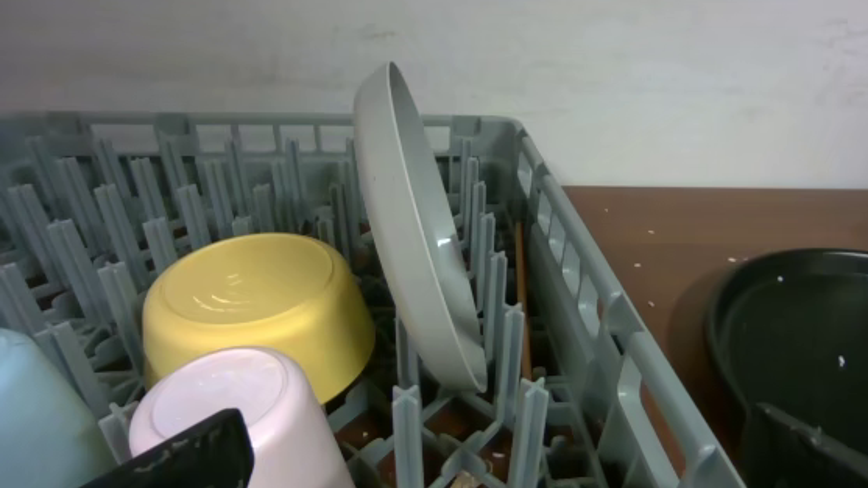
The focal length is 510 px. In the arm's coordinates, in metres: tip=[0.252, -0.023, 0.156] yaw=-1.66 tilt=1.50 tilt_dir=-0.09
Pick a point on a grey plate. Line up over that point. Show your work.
Grey plate: at (409, 225)
Where the gripper would land: below the picture
Offset right in the picture ≈ -0.034 m
Offset up in the picture ≈ 0.105 m
Picture right, in the arm's axes = (cos(yaw), sin(yaw)) = (cos(-1.66), sin(-1.66)) = (-0.089, -0.996)
Picture up, in the arm's axes = (-sin(yaw), cos(yaw)) = (0.996, -0.089)
Move = offset right × picture right + offset up × picture up = -0.034 × (-0.089, -0.996) + 0.105 × (0.996, -0.089) = (0.108, 0.025) m
New position = tip + move = (0.252, -0.023) + (0.108, 0.025) = (0.360, 0.002) m
Distance to move = √(0.108² + 0.025²) = 0.111 m
Lined up already (within 0.02 m)? 0.111 ≥ 0.02, so no
